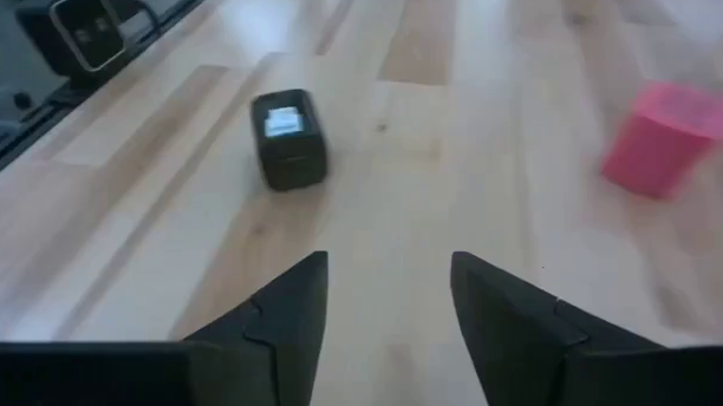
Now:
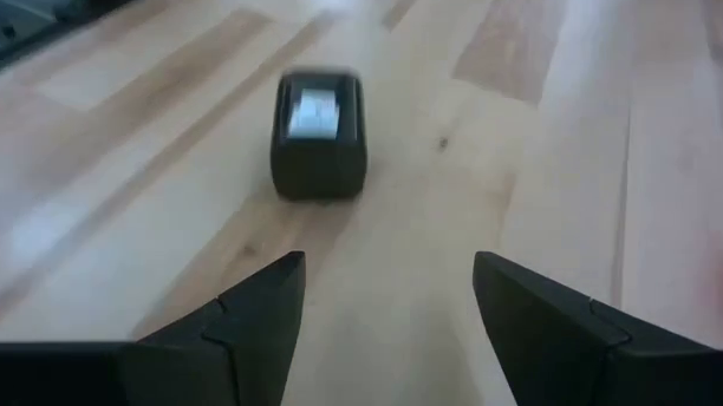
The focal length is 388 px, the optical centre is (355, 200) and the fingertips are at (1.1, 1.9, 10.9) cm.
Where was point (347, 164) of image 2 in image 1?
[315, 152]
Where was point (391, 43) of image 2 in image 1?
[326, 65]
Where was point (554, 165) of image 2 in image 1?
[466, 127]
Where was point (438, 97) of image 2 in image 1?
[371, 96]
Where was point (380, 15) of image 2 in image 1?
[313, 47]
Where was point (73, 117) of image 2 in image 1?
[92, 173]
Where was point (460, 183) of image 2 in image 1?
[400, 153]
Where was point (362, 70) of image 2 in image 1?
[308, 88]
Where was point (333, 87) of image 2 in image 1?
[292, 104]
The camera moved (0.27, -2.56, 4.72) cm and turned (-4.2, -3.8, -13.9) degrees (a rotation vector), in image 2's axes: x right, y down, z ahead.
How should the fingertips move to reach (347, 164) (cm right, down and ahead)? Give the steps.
Match in image 1: (315, 152)
Lens distortion: small
Without the rotation = (315, 152) rotated by (4.2, 3.8, 13.9) degrees = (357, 118)
Parallax in y = 118 - 164 = -46 px
Pixels from centre = 118 - 200 = -82 px
Depth = (focal length · move down - pixels from centre · move ahead) / parallax = (388 · (-2.56) - (-82) · 4.72) / (-46) = (-993.28 - (-387.04)) / (-46) = -606.24 / (-46) = 13.2 cm
Right of the camera = (x - centre x) · depth / focal length = (347 - 355) · 13.2 / 388 = -0.3 cm
Down from the camera = (y - centre y) · depth / focal length = (164 - 200) · 13.2 / 388 = -1.2 cm
Offset = (right, down, depth) - fingertips = (-0.3, -1.2, 13.2) - (1.1, 1.9, 10.9) = (-1.4, -3.1, 2.3) cm
Between the fingers? no
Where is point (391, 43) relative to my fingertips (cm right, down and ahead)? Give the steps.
Match in image 1: (326, 65)
Lens distortion: small, but the parallax is too slight for a reliable depth
Depth ≈ 21.5 cm
Right of the camera = (x - centre x) · depth / focal length = (391 - 355) · 21.5 / 388 = 2.0 cm
Down from the camera = (y - centre y) · depth / focal length = (43 - 200) · 21.5 / 388 = -8.7 cm
Offset = (right, down, depth) - fingertips = (2.0, -8.7, 21.5) - (1.1, 1.9, 10.9) = (0.9, -10.6, 10.6) cm
Between the fingers? no
